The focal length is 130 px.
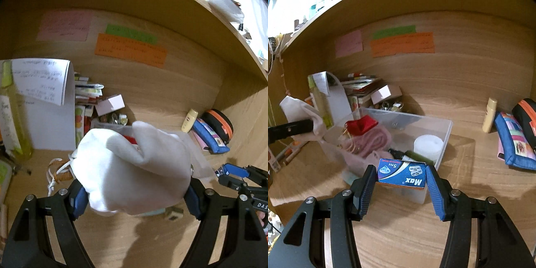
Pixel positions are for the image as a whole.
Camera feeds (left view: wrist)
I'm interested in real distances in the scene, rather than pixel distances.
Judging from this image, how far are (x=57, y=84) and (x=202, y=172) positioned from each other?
0.334 meters

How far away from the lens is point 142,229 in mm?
178

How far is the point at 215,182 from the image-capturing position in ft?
0.995

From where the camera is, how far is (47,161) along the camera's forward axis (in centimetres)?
23.6

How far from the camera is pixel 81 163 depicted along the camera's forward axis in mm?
83

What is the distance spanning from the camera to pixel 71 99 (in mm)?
211

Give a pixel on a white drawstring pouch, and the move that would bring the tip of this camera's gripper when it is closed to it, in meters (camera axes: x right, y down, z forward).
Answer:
[134,170], offset (-0.002, -0.011, -0.051)

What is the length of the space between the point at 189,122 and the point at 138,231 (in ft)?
1.358

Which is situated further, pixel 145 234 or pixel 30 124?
pixel 30 124

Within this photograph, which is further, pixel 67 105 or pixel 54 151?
pixel 54 151

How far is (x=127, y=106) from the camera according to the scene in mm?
402

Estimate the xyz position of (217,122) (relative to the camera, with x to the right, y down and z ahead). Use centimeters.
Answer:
(32.2, -4.5, 41.3)

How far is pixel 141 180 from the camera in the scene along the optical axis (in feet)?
0.262

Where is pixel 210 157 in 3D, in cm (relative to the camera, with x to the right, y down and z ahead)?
(28.0, 8.5, 40.2)

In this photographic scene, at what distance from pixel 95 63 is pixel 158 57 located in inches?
7.14

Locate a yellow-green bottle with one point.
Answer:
(11, 116)

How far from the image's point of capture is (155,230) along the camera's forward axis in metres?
0.178

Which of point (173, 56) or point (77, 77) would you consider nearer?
point (77, 77)

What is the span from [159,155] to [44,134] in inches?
10.70
